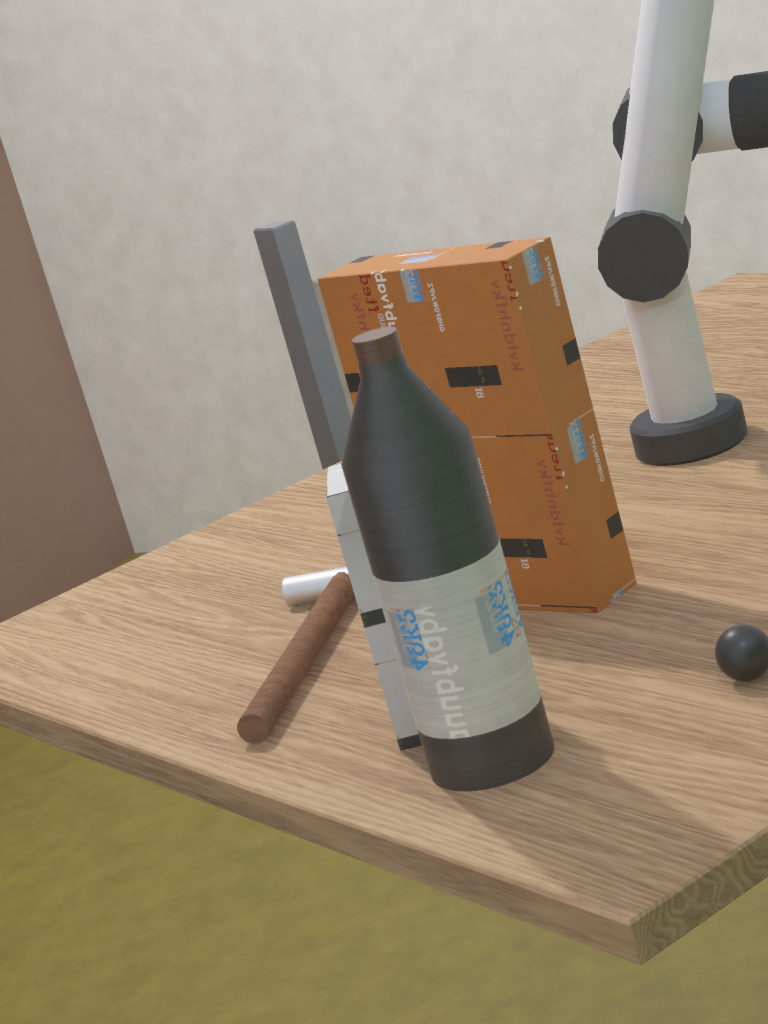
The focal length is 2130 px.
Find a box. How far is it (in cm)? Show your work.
Location: (508, 399)
Edges: (431, 249), (521, 609)
Apparent size = sqrt((521 - 431)^2 + (609 - 249)^2) = 371 px
Actual size ≈ 29.9 cm
Depth = focal length * actual size / apparent size = 2130 * 29.9 / 371 = 171.7 cm
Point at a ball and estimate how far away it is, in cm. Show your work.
Location: (742, 652)
Edges: (741, 624), (741, 680)
Apparent size = 680 - 624 = 56 px
Actual size ≈ 3.8 cm
Depth = focal length * actual size / apparent size = 2130 * 3.8 / 56 = 144.5 cm
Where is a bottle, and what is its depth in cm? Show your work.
Location: (441, 577)
Edges: (371, 330), (502, 785)
Apparent size = sqrt((502 - 371)^2 + (785 - 330)^2) = 473 px
Actual size ≈ 31.7 cm
Depth = focal length * actual size / apparent size = 2130 * 31.7 / 473 = 142.8 cm
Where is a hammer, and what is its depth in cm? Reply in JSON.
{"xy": [300, 648], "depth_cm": 171.4}
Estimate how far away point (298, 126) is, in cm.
460.2
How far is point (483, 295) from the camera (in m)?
1.621
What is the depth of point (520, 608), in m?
1.728
